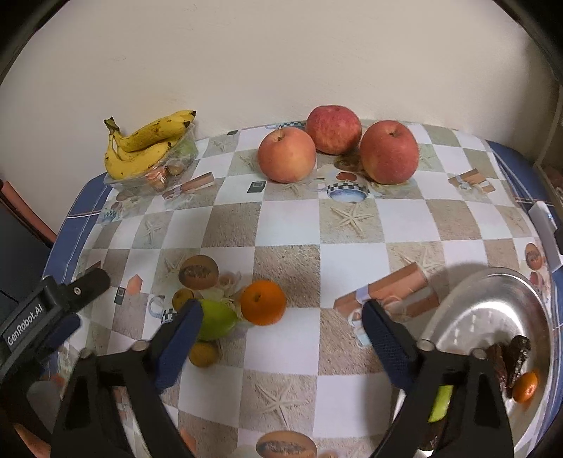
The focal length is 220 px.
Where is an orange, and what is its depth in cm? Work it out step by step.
Position in the image: (263, 301)
Edge pixels: (240, 302), (286, 302)
Size in pixels = 286 - 240 = 46 px
Actual size ≈ 3.8 cm
Depth = focal length · actual size / size in pixels = 220 · 3.8 / 46 = 18.2 cm
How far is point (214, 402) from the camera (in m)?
0.155
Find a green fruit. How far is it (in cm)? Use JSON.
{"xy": [220, 319], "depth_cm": 16.9}
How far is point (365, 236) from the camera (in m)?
0.204
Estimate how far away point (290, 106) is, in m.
0.318
